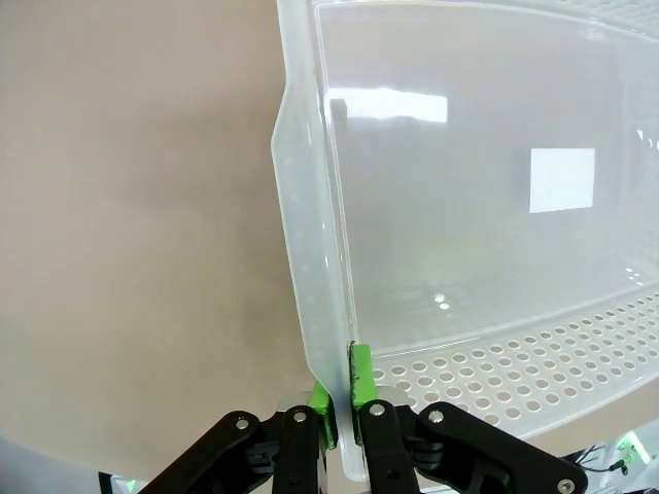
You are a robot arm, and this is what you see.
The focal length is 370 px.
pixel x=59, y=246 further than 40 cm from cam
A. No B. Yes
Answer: A. No
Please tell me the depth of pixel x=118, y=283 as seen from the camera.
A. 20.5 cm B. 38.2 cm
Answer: A. 20.5 cm
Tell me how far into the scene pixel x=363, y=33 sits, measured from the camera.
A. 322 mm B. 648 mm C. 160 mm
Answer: C. 160 mm
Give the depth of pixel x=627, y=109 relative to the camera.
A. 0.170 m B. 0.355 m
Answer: A. 0.170 m
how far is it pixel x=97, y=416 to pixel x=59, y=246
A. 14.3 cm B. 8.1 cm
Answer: A. 14.3 cm
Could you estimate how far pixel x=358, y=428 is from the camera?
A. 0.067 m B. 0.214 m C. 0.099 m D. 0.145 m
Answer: C. 0.099 m
